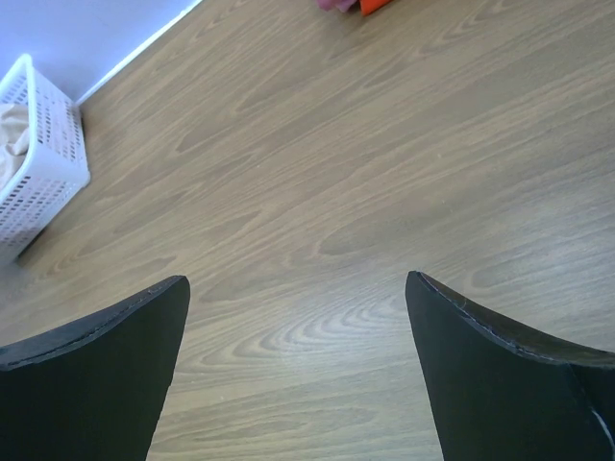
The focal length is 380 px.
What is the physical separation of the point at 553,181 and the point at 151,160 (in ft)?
1.58

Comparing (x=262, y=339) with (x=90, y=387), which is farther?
(x=262, y=339)

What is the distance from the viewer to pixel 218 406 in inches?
14.61

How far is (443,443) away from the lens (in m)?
0.11

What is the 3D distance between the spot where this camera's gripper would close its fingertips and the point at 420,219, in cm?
18.6

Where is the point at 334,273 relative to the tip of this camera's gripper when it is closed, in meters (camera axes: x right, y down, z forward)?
(0.028, 0.016, 0.187)

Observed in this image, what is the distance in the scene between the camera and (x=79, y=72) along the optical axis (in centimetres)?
68.3

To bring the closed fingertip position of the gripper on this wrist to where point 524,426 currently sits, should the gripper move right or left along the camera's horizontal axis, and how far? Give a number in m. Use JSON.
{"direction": "right", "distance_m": 0.044}

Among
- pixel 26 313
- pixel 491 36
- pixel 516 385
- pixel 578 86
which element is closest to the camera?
pixel 516 385

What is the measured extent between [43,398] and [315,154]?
33.4cm

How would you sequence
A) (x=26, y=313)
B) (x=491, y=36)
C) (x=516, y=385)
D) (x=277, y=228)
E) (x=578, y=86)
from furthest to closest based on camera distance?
1. (x=26, y=313)
2. (x=277, y=228)
3. (x=491, y=36)
4. (x=578, y=86)
5. (x=516, y=385)

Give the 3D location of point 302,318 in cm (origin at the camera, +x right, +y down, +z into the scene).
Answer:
(-0.7, 7.7, 34.3)

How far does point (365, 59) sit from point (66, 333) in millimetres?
366

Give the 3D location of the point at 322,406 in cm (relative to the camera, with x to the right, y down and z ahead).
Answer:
(1.1, 14.4, 31.4)

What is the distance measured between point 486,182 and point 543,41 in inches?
4.67

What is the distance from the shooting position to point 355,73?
14.86 inches

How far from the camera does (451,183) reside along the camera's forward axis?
0.30 metres

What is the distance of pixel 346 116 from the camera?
0.37 metres

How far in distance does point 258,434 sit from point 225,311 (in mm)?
121

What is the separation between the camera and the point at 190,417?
0.39 meters

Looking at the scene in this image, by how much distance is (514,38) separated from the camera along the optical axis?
30.1cm

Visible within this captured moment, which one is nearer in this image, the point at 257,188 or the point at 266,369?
the point at 266,369

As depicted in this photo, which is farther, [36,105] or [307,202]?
[36,105]

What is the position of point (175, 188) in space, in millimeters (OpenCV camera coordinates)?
(-172, -57, 487)

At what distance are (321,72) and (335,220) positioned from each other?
168mm

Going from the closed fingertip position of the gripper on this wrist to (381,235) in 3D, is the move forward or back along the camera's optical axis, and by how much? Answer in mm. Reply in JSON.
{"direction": "forward", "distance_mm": 172}

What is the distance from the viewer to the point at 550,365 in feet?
0.20
